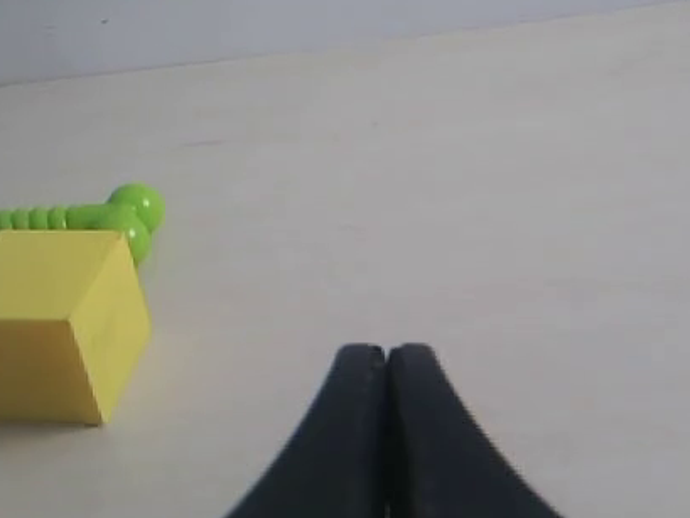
Please identify which of the spot at pixel (655,326) and the spot at pixel (397,198) is nearest the camera.
Answer:
The spot at pixel (655,326)
Please identify which of the spot at pixel (231,341) and the spot at pixel (117,179) is nearest the camera.
Answer:
The spot at pixel (231,341)
Please identify which of the spot at pixel (196,22) and the spot at pixel (125,388) is nearest the camera.
Answer:
The spot at pixel (125,388)
Give the 3D distance separating the spot at pixel (196,22) and the spot at pixel (397,198).
Answer:
274mm
Give me the range from the camera to the spot at pixel (598,476).
Answer:
318mm
how far between the spot at pixel (231,341) and the spot at pixel (125,388)
Answer:
50mm
